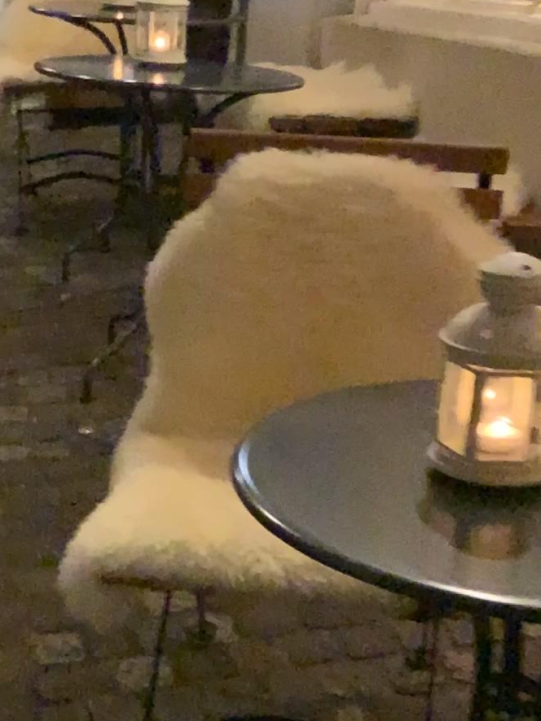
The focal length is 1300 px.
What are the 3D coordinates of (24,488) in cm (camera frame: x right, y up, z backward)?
(-51, -27, -269)

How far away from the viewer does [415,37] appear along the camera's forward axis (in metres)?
3.57

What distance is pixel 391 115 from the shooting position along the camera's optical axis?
3111 mm

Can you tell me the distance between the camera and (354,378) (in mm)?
1868

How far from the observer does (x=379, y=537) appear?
1.10 m

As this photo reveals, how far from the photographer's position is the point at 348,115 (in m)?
3.04

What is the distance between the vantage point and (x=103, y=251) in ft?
13.5

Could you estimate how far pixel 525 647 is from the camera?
1773 millimetres

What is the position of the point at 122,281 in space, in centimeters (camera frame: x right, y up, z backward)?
(-44, 23, -387)

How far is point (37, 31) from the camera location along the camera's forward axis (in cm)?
444

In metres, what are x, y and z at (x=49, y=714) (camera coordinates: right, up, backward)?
(-0.35, -0.57, -2.03)

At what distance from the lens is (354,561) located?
3.49 ft
